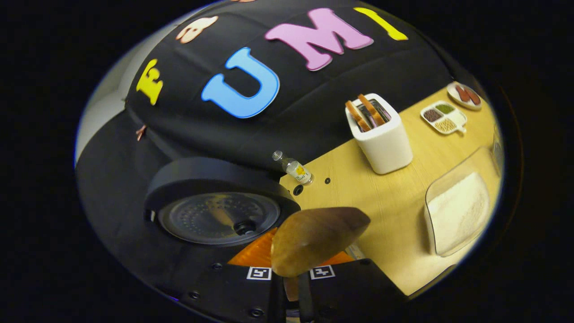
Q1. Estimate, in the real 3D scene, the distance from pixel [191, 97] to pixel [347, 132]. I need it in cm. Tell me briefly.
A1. Measured in 3D, the distance from pixel [191, 97] to pixel [347, 132] is 76.3 cm.

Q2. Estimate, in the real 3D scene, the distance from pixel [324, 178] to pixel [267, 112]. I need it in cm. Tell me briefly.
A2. Measured in 3D, the distance from pixel [324, 178] to pixel [267, 112] is 38.7 cm.

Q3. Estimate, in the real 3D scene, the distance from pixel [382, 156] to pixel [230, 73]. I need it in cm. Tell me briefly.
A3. Measured in 3D, the distance from pixel [382, 156] to pixel [230, 73] is 63.3 cm.

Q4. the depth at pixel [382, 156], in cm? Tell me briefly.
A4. The estimated depth of pixel [382, 156] from the camera is 30.1 cm.

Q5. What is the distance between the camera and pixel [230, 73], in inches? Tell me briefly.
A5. From where the picture was taken, pixel [230, 73] is about 17.4 in away.

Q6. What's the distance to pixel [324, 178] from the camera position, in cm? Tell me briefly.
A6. Seen from the camera, pixel [324, 178] lies at a depth of 55.0 cm.

